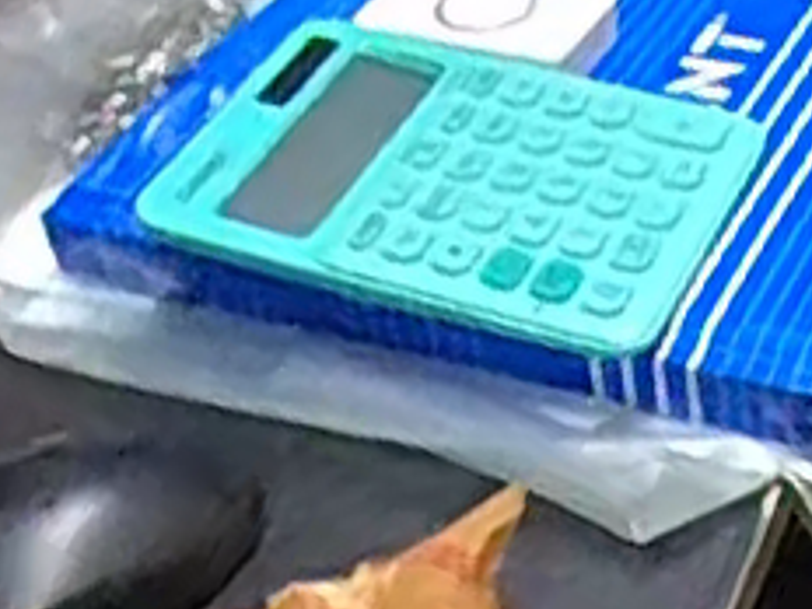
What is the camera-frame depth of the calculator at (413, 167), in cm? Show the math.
Opposite edges: (205, 124), (715, 246)
True span across the line of sight ≈ 14.4 cm
Apparent span = √((715 - 205)² + (246 - 124)²) = 524 px
Focal length ≈ 1990 px
Depth = focal length · true span / apparent span = 1990 · 14.4 / 524 = 54.7 cm
